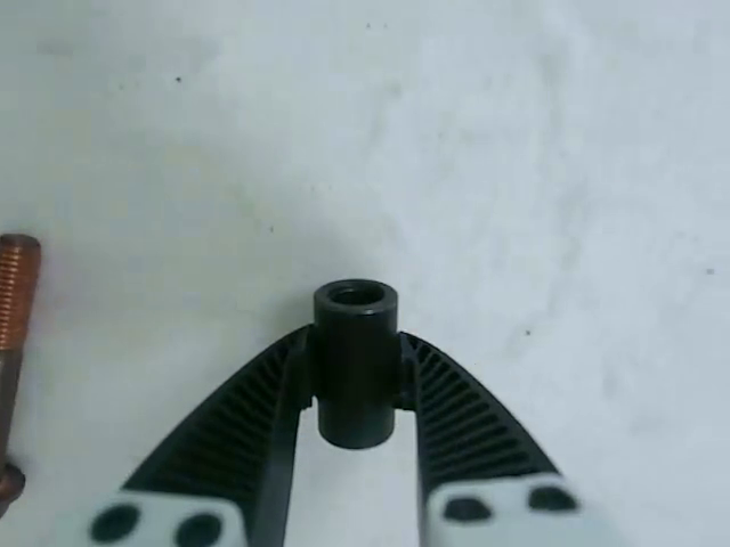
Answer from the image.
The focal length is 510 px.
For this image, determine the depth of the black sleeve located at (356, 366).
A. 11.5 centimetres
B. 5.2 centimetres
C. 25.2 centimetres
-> A
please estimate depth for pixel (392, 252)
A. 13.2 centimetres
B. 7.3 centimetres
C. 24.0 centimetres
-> A
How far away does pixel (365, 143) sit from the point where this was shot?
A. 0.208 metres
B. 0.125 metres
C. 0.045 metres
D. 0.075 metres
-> B
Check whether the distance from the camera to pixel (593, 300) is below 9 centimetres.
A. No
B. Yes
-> A
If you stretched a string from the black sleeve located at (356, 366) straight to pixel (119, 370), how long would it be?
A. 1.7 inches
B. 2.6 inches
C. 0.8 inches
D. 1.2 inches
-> B
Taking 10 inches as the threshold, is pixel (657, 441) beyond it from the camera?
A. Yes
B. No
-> B
